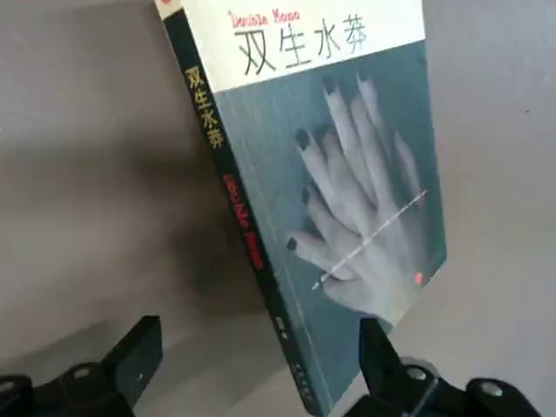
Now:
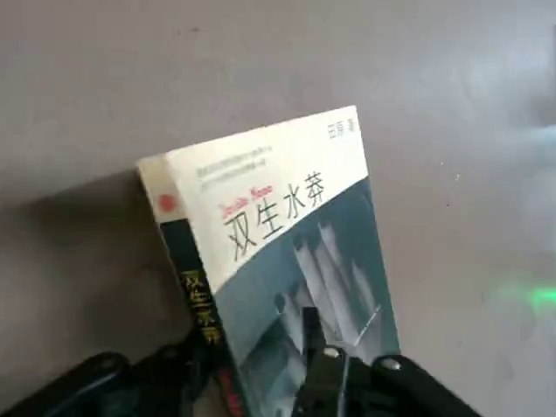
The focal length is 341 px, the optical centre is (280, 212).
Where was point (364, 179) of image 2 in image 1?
[420, 43]
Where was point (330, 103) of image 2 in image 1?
out of view
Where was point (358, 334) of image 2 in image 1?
[398, 209]
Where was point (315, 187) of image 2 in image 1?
[355, 32]
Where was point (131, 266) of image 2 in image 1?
[166, 90]
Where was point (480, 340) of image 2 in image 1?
[544, 273]
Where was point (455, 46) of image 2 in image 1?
out of view
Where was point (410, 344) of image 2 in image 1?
[458, 252]
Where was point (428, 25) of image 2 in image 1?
out of view
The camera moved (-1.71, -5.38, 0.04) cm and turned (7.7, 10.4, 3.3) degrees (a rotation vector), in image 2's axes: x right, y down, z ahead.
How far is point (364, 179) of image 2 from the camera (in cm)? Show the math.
Match in image 1: (420, 43)
Lens distortion: small
With the camera's turn undone = (420, 43) rotated by (-7.7, -10.4, -3.3) degrees = (339, 99)
Disparity in y = 99 - 179 = -80 px
Pixels from centre = 99 - 212 = -113 px
Depth = (focal length * move down - pixels from centre * move ahead) / disparity = (341 * (-5.38) - (-113) * 0.04) / (-80) = (-1834.58 - (-4.52)) / (-80) = -1830.06 / (-80) = 22.9 cm
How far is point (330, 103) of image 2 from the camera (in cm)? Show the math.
Match in image 1: out of view, so can't triangulate
Depth by eye ≈ 23.1 cm
